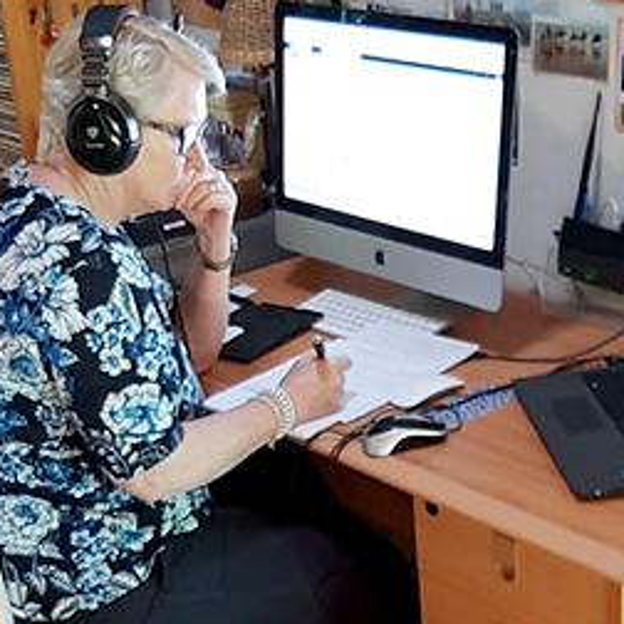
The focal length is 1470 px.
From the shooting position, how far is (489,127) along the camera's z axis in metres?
1.99

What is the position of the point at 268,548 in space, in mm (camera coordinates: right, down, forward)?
(-56, 308, 1915)

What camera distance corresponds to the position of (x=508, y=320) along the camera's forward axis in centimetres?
221

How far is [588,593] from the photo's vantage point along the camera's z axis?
1.59 m

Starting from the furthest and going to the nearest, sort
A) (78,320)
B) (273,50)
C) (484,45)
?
(273,50)
(484,45)
(78,320)

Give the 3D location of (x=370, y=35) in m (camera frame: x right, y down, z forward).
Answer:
(0.09, -0.40, 2.14)

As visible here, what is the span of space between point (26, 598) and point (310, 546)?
377mm

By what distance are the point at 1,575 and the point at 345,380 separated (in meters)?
0.54

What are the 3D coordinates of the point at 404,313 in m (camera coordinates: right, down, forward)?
(0.14, 0.00, 2.23)

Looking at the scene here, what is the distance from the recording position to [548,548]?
159 cm

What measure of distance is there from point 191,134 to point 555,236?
643mm

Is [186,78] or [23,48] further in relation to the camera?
[23,48]

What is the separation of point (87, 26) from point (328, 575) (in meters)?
0.77

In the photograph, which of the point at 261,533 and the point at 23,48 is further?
the point at 23,48

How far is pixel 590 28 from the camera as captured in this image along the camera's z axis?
6.91 ft

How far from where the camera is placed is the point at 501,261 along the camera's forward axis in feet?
6.63

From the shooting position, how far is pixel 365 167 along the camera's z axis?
221 centimetres

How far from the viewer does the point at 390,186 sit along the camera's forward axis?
2.18 m

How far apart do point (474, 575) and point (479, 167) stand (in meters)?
0.58

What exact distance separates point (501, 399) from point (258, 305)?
53 cm

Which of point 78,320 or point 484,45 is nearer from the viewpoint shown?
point 78,320

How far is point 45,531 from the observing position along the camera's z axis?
180cm

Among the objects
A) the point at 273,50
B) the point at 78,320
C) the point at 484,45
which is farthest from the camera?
the point at 273,50
